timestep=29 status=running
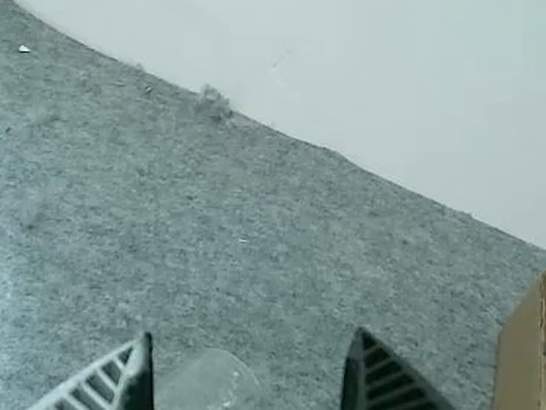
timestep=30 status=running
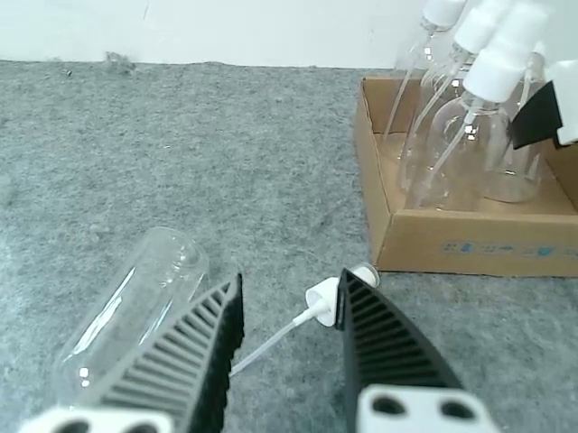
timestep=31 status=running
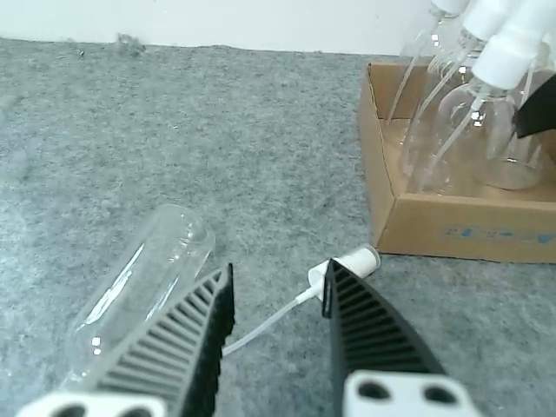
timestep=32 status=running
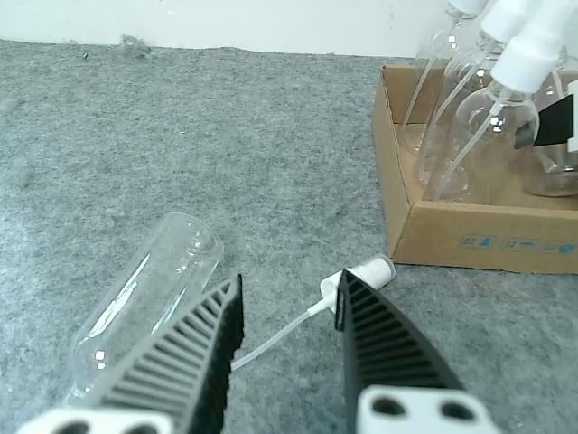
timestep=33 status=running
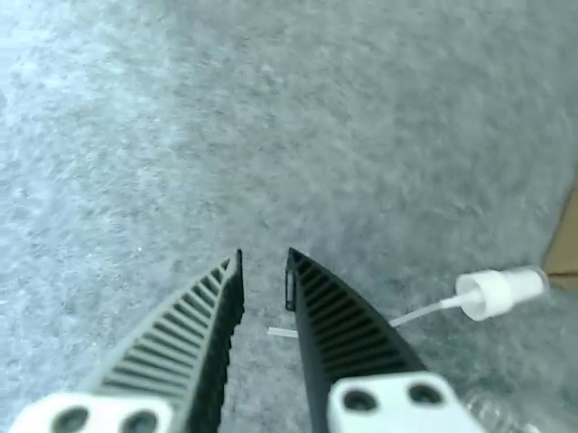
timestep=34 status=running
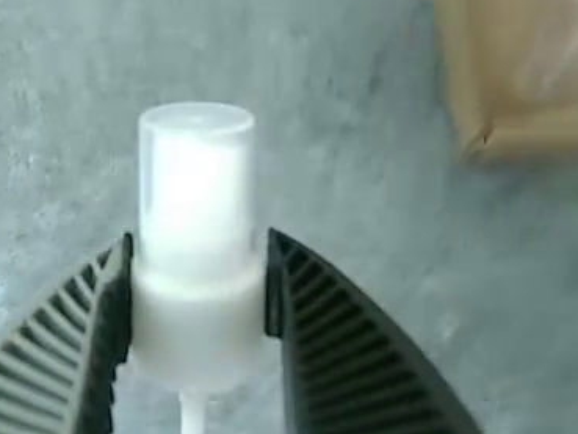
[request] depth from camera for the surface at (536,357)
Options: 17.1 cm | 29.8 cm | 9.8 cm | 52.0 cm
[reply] 29.8 cm
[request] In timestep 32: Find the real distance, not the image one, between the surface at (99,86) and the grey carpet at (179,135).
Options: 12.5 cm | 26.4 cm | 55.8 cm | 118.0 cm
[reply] 12.5 cm
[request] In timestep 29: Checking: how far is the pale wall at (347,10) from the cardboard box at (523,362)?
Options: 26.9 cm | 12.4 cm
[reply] 26.9 cm
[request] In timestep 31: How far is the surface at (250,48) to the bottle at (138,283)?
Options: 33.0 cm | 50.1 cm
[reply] 33.0 cm
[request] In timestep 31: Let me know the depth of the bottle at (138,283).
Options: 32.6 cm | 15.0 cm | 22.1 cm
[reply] 22.1 cm
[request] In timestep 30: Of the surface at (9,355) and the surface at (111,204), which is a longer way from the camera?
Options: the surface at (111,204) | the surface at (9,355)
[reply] the surface at (111,204)
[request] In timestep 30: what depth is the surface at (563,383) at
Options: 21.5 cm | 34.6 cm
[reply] 21.5 cm
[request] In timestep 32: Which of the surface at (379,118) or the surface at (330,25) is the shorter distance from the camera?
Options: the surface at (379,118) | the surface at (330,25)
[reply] the surface at (379,118)
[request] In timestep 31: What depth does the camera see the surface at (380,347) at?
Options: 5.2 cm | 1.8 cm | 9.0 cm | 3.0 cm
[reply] 9.0 cm
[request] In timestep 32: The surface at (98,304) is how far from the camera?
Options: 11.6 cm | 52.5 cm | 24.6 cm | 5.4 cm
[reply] 24.6 cm
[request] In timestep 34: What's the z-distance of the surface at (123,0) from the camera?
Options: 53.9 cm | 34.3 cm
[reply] 34.3 cm
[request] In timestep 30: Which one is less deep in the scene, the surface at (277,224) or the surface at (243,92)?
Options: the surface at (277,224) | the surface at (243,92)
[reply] the surface at (277,224)
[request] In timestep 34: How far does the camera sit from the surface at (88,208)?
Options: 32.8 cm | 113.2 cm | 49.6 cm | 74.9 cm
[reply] 32.8 cm
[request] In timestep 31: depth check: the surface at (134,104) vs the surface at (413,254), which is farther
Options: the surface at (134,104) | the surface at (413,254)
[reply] the surface at (134,104)
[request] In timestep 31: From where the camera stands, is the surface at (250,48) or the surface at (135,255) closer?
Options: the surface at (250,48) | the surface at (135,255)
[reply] the surface at (135,255)
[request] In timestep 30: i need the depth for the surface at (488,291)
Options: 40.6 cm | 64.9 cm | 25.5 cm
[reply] 25.5 cm
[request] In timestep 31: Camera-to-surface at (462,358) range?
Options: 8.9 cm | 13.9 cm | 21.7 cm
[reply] 21.7 cm
